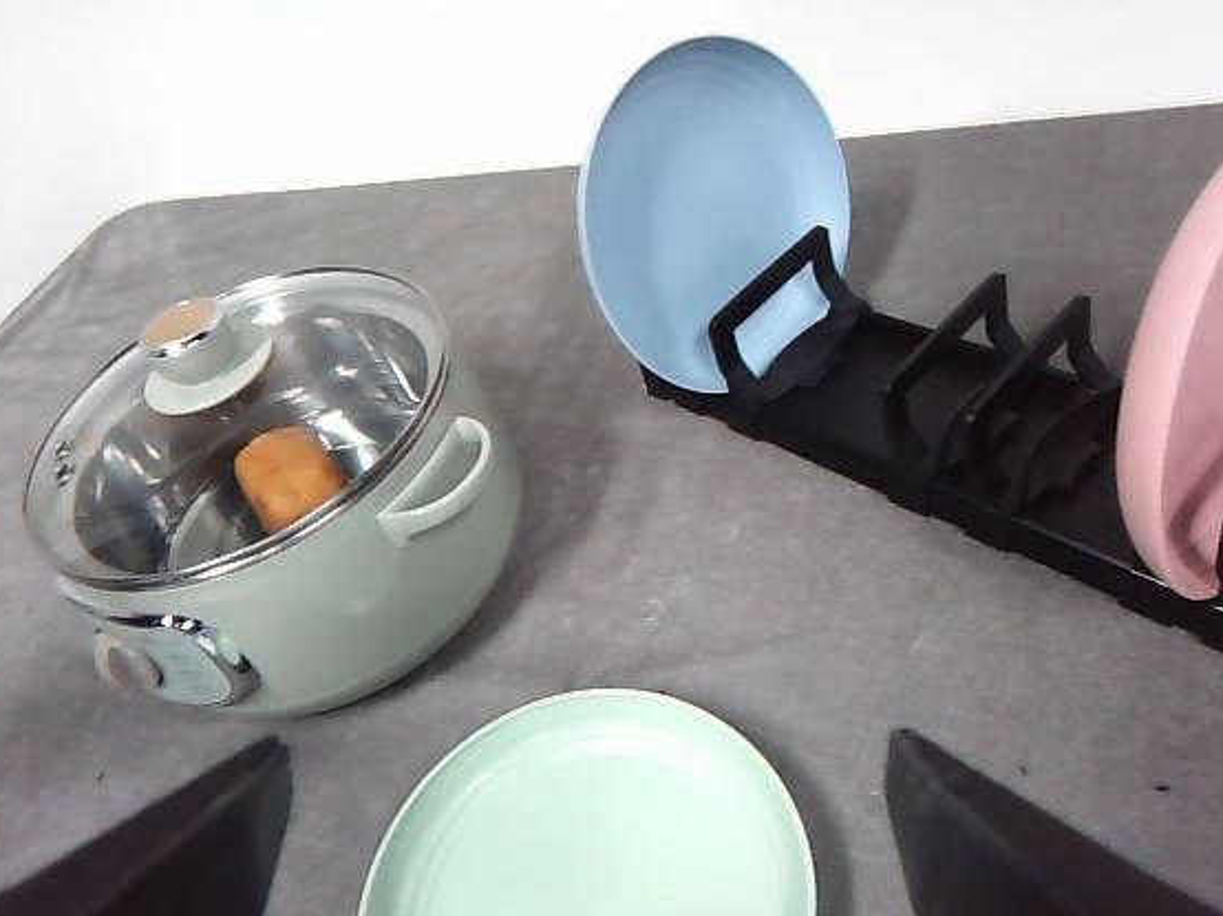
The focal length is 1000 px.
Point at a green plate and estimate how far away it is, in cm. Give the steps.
Position in the image: (592, 888)
Edge pixels: (369, 874), (813, 874)
Apparent span = 813 - 369 = 444 px
True span ≈ 19.8 cm
Depth = focal length * true span / apparent span = 1000 * 19.8 / 444 = 44.6 cm
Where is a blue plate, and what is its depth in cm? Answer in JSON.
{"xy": [714, 166], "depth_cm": 60.4}
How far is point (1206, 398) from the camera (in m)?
0.424
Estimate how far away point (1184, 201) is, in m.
0.645
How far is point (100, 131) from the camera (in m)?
1.065
